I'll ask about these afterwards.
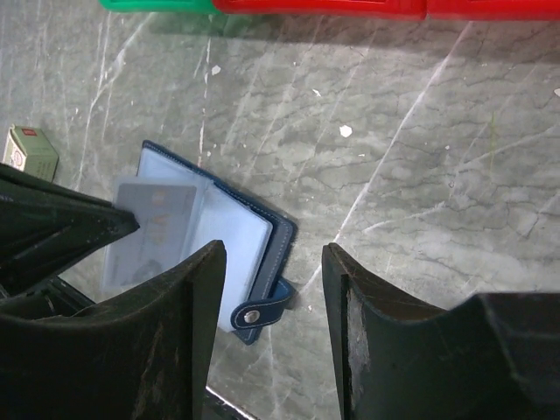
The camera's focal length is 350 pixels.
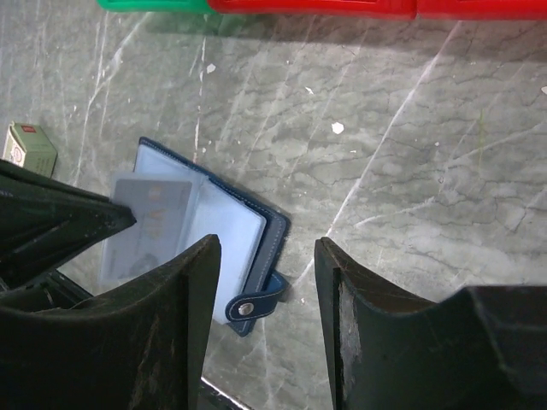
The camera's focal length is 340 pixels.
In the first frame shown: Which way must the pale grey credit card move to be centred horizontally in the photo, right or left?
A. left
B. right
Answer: B
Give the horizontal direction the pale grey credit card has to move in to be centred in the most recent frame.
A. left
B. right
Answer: B
